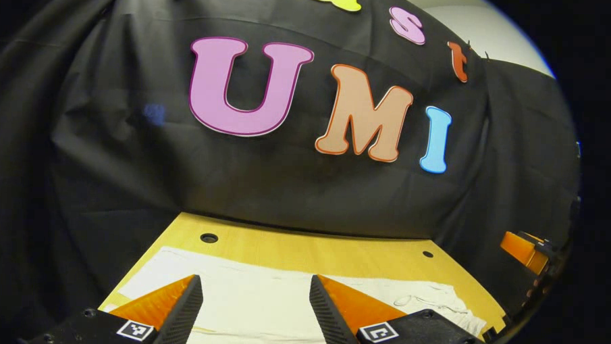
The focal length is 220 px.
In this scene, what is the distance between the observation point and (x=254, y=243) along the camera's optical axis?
559mm

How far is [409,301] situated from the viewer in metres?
0.39

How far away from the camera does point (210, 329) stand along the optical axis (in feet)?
0.74

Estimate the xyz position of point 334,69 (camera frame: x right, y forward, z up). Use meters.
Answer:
(0.088, 0.501, 0.297)

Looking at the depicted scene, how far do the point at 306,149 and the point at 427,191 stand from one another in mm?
485

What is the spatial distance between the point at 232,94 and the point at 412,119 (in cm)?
52.5

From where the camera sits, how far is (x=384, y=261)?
1.957 feet

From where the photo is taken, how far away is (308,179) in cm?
62.0

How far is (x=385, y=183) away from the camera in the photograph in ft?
2.19

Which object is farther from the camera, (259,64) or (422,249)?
(422,249)

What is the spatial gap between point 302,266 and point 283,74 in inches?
21.43

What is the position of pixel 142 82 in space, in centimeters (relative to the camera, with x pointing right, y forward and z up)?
(-40.1, 39.5, 28.2)

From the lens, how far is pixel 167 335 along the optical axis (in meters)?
0.05

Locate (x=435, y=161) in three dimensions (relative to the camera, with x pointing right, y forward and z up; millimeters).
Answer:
(453, 646, 47)

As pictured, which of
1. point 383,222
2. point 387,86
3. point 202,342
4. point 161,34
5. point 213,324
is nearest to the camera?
point 202,342

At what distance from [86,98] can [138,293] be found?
59.5 cm

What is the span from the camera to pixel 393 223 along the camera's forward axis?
0.72 metres

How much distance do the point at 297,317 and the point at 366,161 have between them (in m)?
0.49

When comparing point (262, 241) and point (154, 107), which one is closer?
point (154, 107)

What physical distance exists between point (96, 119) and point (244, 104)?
1.422ft

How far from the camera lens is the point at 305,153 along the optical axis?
0.58 m

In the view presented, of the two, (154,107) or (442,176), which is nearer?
(154,107)

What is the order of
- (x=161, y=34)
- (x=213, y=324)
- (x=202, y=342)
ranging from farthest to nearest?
(x=161, y=34)
(x=213, y=324)
(x=202, y=342)
